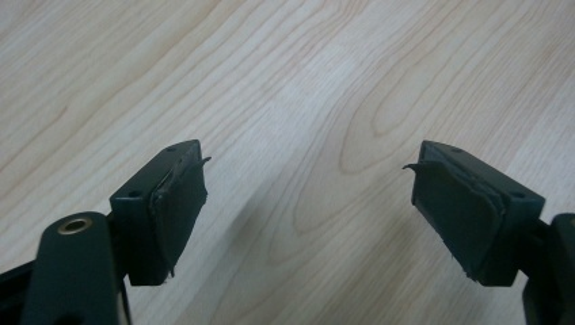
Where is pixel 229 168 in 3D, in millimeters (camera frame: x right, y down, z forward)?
(-25, 3, 128)

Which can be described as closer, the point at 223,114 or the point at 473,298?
the point at 473,298

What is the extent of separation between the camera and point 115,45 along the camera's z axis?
16.2 cm

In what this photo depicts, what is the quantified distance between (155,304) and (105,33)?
5.84 inches

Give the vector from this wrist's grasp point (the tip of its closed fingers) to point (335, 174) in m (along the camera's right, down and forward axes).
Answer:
(0.010, 0.003, 0.011)

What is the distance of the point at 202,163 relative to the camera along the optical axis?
10.3 centimetres

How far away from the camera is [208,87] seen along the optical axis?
14.5cm

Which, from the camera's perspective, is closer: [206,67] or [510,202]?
[510,202]

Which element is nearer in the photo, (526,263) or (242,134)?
(526,263)

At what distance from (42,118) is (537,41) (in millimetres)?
242

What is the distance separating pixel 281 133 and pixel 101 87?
10.1cm

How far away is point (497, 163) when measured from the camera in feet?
0.384

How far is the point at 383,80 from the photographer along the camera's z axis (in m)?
0.135

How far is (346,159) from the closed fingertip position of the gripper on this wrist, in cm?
2.0

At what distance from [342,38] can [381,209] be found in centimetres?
8.6

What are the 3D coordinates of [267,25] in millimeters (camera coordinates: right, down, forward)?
(-10, -73, 154)

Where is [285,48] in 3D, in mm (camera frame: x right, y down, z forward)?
(-1, -58, 148)

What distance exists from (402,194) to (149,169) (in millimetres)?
91

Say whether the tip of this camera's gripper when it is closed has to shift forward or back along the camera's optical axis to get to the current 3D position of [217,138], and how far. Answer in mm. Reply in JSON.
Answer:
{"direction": "forward", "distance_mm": 23}

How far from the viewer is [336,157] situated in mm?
124

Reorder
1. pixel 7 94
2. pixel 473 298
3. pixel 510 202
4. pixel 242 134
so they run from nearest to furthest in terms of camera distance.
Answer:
pixel 510 202, pixel 473 298, pixel 242 134, pixel 7 94

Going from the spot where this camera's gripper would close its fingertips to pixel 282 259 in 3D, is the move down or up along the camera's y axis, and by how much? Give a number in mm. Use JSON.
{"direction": "down", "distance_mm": 35}

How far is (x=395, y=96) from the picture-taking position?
13.1 cm

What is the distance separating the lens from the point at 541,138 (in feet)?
0.387

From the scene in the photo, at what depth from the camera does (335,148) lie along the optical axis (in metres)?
0.126

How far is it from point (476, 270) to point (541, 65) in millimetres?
111

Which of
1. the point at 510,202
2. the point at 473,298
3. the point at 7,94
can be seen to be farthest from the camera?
the point at 7,94
